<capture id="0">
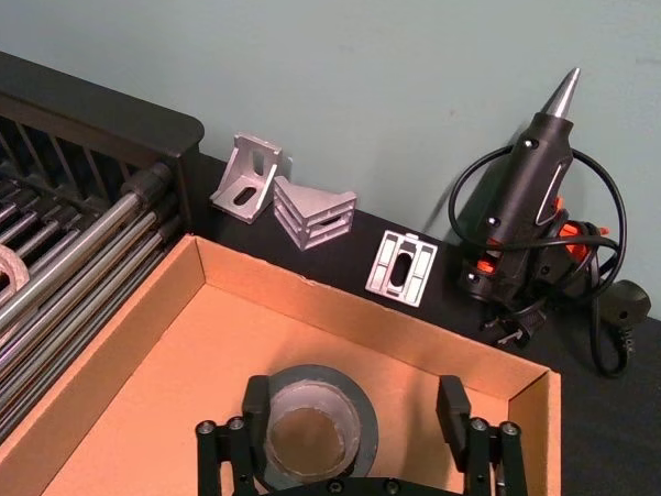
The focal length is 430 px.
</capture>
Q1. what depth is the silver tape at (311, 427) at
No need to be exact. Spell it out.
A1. twenty-one centimetres

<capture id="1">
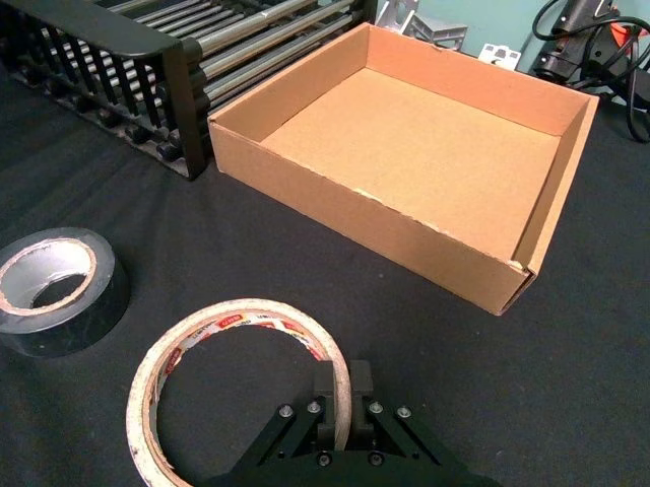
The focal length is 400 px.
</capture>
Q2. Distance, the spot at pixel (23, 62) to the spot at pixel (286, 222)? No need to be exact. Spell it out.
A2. twenty-seven centimetres

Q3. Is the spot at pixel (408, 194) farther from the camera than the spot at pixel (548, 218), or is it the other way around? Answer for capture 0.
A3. the spot at pixel (408, 194)

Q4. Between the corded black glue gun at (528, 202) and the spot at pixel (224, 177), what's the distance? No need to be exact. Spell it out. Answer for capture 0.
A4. twenty centimetres

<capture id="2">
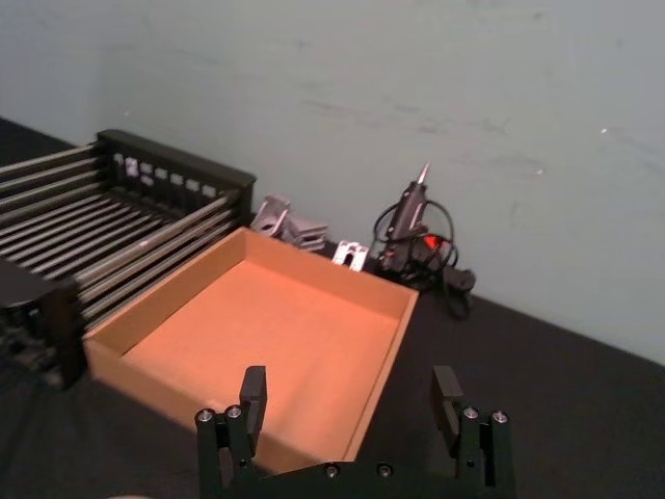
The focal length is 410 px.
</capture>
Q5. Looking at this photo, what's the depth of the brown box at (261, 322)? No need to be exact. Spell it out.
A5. thirty-eight centimetres

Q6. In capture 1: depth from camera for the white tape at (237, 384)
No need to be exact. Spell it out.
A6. eighteen centimetres

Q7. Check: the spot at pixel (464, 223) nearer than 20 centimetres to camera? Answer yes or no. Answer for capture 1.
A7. no

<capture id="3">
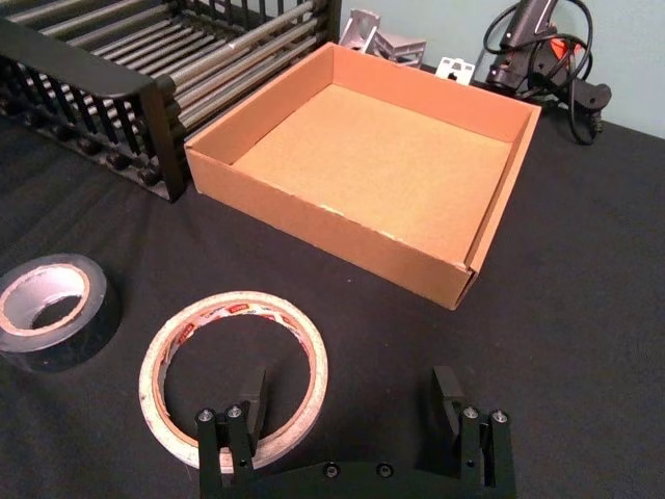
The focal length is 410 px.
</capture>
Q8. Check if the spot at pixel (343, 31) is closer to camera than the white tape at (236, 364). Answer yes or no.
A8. no

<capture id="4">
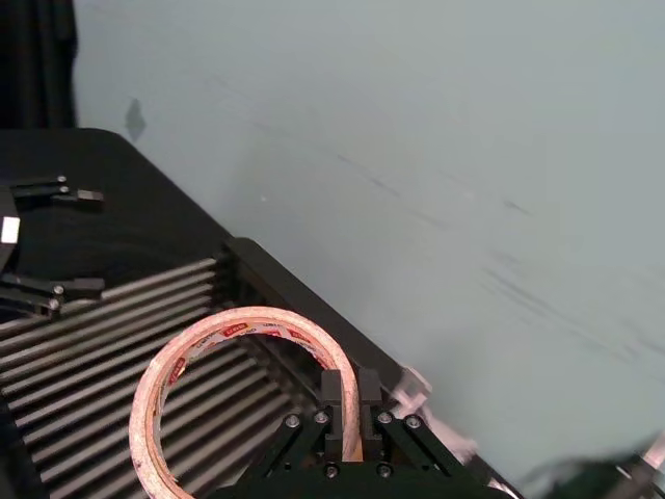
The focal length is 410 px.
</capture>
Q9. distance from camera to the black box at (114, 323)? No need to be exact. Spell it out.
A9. thirty-five centimetres

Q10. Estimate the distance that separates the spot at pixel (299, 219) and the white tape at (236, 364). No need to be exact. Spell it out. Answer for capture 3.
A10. ten centimetres

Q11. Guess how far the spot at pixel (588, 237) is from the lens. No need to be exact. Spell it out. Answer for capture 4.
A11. thirty centimetres

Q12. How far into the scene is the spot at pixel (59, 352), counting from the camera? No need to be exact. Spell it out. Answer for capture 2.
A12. twenty-seven centimetres

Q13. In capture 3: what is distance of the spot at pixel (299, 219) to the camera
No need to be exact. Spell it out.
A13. twenty-six centimetres

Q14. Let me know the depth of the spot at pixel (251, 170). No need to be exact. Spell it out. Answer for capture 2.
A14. fifty-five centimetres

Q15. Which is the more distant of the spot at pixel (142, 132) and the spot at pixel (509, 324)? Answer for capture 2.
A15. the spot at pixel (142, 132)

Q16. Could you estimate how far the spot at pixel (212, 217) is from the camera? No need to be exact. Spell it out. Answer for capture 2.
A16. forty-one centimetres

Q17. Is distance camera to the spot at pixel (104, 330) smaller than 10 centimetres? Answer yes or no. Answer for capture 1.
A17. no

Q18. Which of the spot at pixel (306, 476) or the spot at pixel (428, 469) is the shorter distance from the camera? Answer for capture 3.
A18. the spot at pixel (306, 476)

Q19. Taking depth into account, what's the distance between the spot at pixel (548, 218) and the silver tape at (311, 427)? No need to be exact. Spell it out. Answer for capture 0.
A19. sixteen centimetres

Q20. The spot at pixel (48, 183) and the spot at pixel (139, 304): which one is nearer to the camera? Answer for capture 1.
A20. the spot at pixel (139, 304)

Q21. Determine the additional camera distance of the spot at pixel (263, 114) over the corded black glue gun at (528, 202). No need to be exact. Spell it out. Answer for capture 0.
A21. nine centimetres

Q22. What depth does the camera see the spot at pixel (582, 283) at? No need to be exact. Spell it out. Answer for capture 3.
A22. twenty-seven centimetres

